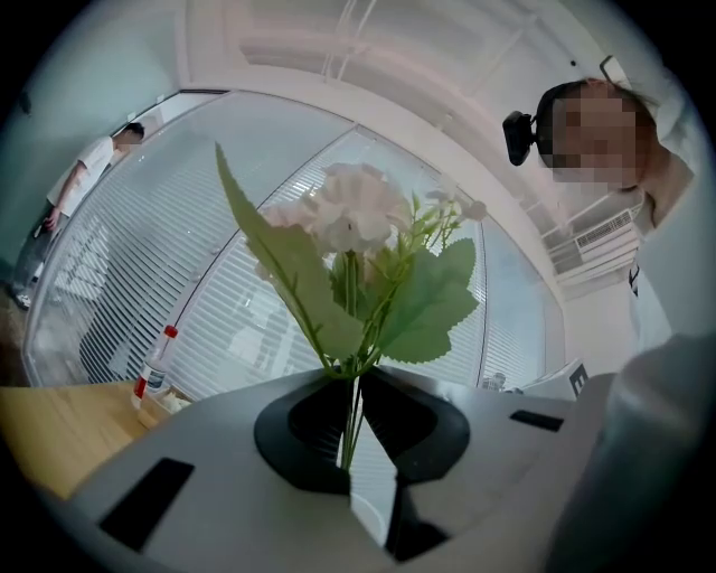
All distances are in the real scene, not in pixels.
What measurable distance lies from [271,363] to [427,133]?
6.808 feet

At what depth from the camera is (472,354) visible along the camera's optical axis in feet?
2.068

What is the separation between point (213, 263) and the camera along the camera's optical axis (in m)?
0.403

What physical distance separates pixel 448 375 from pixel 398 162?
116.4 cm

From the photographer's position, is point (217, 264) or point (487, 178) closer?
point (217, 264)

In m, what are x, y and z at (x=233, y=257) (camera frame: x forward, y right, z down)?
(0.454, -0.382, -0.084)

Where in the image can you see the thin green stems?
(349, 428)

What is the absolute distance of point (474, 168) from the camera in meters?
1.323

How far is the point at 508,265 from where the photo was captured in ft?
3.158

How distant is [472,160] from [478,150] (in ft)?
0.559

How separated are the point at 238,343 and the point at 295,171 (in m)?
0.674

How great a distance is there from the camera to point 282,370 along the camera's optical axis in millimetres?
411

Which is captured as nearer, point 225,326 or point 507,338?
point 225,326

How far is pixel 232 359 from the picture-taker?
1.232 ft

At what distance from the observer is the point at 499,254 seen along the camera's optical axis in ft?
3.127

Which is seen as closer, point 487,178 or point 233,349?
point 233,349

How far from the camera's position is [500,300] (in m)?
0.801

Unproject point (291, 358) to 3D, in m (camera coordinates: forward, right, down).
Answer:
(0.429, -0.180, 0.205)
